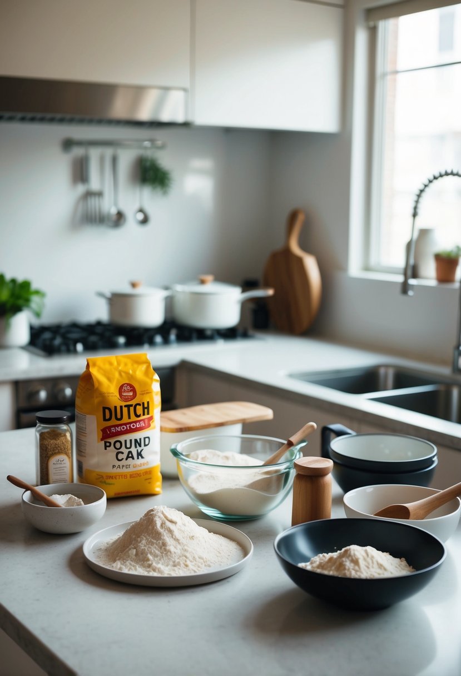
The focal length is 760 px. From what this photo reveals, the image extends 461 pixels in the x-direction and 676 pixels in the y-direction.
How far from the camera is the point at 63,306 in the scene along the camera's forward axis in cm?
306

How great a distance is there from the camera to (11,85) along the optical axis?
2361mm

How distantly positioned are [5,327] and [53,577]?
1769 millimetres

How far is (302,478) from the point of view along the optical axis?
1125 millimetres

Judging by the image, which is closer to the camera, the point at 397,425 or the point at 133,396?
the point at 133,396

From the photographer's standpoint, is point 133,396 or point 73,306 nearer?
point 133,396

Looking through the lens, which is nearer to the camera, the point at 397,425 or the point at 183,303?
the point at 397,425

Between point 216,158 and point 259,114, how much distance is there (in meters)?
0.55

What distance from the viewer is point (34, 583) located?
3.31ft

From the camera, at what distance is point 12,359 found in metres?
2.52

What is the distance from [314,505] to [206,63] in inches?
77.5

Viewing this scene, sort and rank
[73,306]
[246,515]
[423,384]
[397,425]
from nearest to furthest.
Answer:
[246,515]
[397,425]
[423,384]
[73,306]

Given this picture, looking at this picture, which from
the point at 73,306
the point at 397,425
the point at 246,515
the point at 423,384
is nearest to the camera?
the point at 246,515

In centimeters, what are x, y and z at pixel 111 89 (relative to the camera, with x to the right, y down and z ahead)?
(-39, -82, 251)

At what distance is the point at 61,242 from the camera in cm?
301

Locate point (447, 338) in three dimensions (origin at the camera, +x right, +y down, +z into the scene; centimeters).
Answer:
(75, 0, 261)

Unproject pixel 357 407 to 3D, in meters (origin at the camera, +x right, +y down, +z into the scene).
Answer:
(0.34, 0.19, 2.04)

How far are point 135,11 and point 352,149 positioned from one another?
97 cm

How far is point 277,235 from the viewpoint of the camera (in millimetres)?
3453

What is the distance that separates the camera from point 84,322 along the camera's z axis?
310 centimetres

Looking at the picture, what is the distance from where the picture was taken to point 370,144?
298cm

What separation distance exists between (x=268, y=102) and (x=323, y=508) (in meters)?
2.04

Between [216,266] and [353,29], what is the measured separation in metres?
1.13
